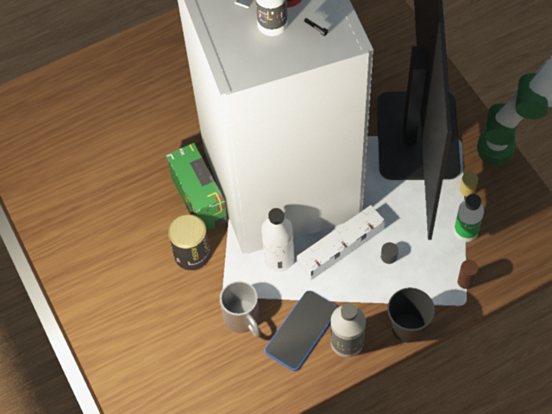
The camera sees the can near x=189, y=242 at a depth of 2.17 m.
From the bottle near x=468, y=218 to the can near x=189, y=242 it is 0.55 m.
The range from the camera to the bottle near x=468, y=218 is 2.20 m.
